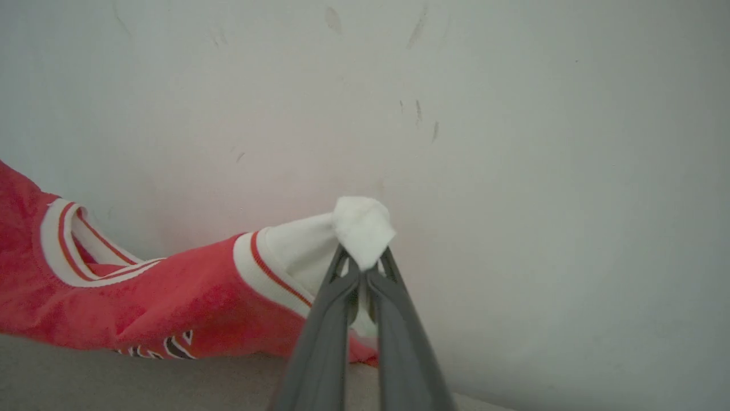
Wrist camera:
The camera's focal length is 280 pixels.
Q1. I need to know which is nearer the camera, the spot at column 124, row 97 or the spot at column 484, row 377.
A1. The spot at column 124, row 97.

Q2. Q: distance between the spot at column 539, row 374 and the spot at column 478, row 188?
A2. Roughly 10.8 inches.

Q3. What's the z-distance of the spot at column 528, row 329 from the camera?
A3. Roughly 12.2 inches.

Q4. How far is the spot at column 484, row 377 to the spot at column 436, row 248?
A4. Roughly 8.7 inches.

Q5. What's the camera depth reading for the spot at column 250, row 247?
A5. Roughly 4.7 inches.

Q6. Tell which is farther away: the spot at column 478, row 188 or the spot at column 436, row 248.
A6. The spot at column 436, row 248.

Q7. The spot at column 528, row 329 from the spot at column 250, row 247, distance?
A7. Roughly 12.8 inches.

